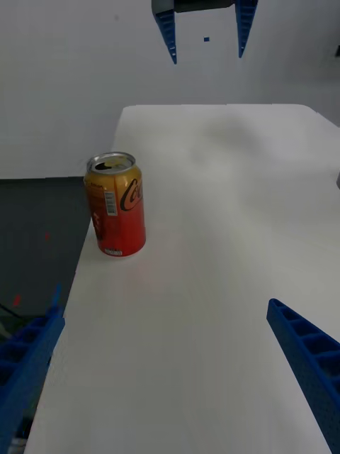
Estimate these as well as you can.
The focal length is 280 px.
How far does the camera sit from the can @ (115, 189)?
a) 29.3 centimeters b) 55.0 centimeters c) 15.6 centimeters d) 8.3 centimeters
a
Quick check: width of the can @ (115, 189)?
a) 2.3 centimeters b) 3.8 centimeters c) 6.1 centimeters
c
